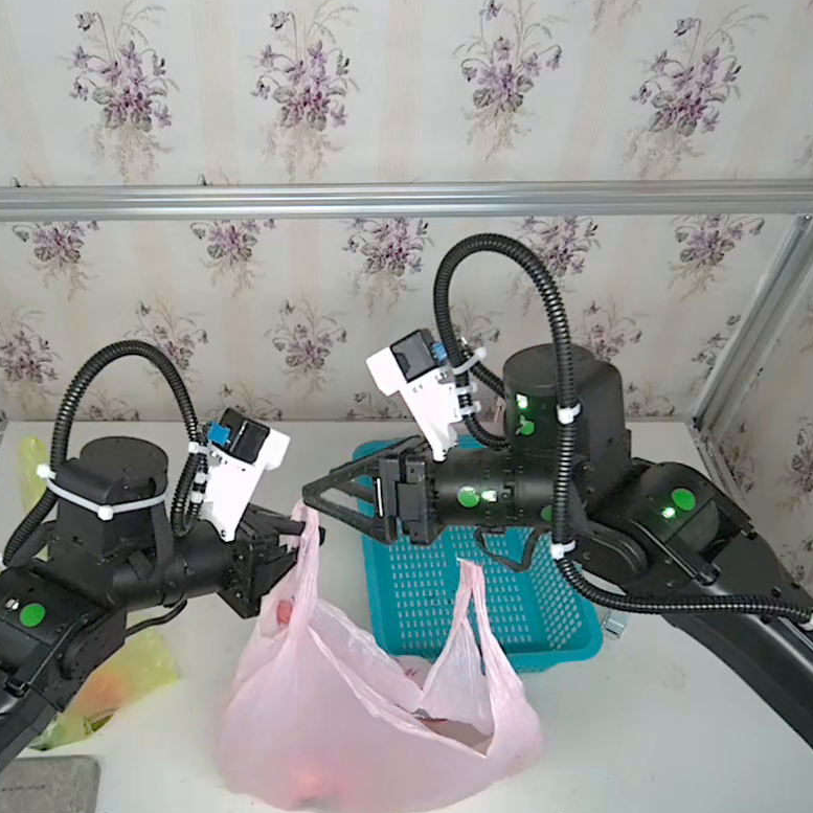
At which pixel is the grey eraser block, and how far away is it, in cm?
(24, 791), 82.0 cm
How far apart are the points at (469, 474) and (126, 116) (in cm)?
66.9
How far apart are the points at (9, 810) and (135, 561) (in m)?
0.449
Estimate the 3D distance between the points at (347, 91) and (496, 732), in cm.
73.4
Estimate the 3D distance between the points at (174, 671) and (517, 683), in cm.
47.4
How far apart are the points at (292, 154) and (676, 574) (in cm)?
73.5
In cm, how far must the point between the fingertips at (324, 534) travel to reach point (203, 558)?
12.7
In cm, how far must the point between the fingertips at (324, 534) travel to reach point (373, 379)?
15.5
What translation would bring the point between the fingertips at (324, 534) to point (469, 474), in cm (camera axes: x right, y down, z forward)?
10.1, -4.7, -11.3
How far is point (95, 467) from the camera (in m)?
0.483
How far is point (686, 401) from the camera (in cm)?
124.6
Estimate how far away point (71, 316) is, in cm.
110.3
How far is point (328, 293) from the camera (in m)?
1.103
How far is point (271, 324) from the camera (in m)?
1.134
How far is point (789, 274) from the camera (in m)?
1.037
